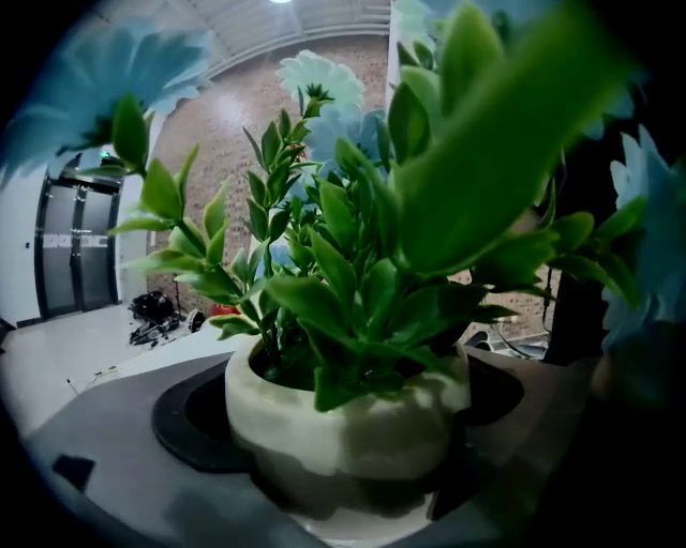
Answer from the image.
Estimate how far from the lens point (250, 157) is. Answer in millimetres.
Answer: 1620 millimetres
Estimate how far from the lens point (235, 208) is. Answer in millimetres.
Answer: 1680 millimetres
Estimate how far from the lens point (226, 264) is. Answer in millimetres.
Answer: 1737 millimetres
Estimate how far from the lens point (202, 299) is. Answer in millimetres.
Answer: 1810 millimetres
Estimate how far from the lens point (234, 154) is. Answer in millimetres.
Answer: 1637 millimetres
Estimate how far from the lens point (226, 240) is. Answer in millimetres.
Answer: 1717 millimetres
